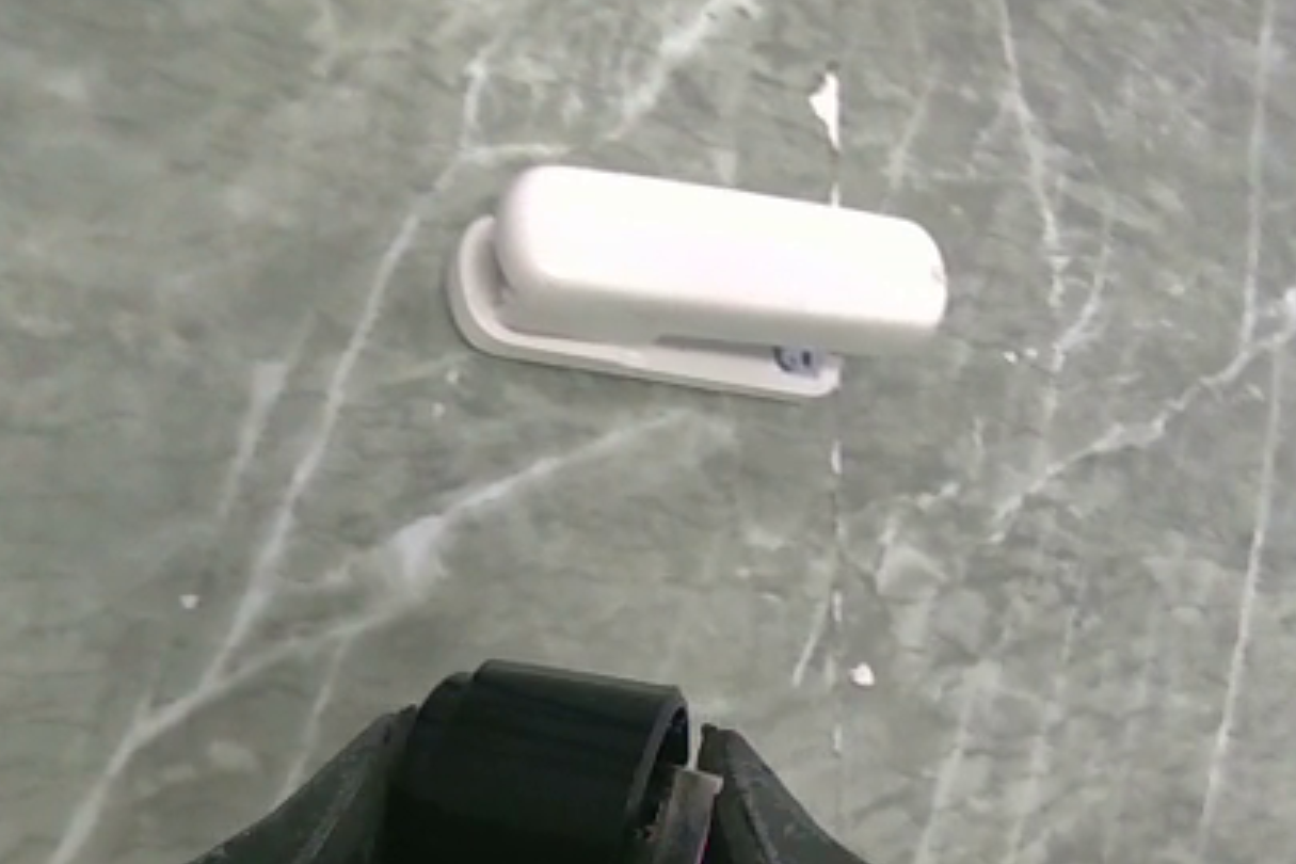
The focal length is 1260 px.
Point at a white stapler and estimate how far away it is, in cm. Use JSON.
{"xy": [596, 273], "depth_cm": 24.7}
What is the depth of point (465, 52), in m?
0.287
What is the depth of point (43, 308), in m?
0.225
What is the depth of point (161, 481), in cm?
23.0
